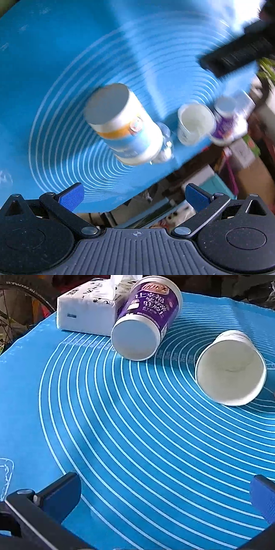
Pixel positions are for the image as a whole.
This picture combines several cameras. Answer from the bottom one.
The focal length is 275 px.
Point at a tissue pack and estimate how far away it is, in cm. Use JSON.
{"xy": [90, 305], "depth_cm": 32.1}
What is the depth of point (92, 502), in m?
0.163
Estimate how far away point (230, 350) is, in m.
0.237
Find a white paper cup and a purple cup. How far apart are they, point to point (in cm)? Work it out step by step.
White paper cup: at (231, 369), depth: about 24.5 cm
Purple cup: at (146, 316), depth: about 27.7 cm
Difference across the image: about 10.1 cm
Depth difference = 27.7 - 24.5 = 3.2 cm
Straight-line distance = sqrt(difference across the image^2 + depth difference^2) = sqrt(10.1^2 + 3.2^2) = 10.6 cm
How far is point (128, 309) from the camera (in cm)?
28.6
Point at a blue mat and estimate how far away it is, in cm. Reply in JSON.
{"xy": [129, 428], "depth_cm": 22.0}
